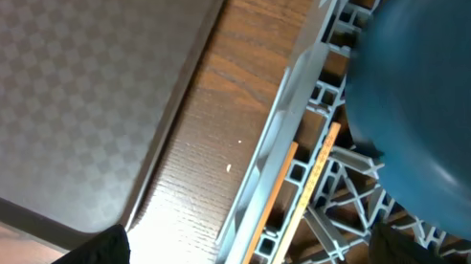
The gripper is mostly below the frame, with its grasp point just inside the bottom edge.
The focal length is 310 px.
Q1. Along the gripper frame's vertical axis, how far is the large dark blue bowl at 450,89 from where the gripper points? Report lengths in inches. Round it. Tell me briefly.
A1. It's 1 in up.

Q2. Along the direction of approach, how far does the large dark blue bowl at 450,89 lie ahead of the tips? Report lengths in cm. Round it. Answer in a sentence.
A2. The forward offset of the large dark blue bowl at 450,89 from the gripper's fingertips along the gripper's pointing direction is 9 cm.

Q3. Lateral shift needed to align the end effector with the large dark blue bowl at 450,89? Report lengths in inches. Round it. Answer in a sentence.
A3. The lateral shift required before the jaws line up with the large dark blue bowl at 450,89 is 4 in right.

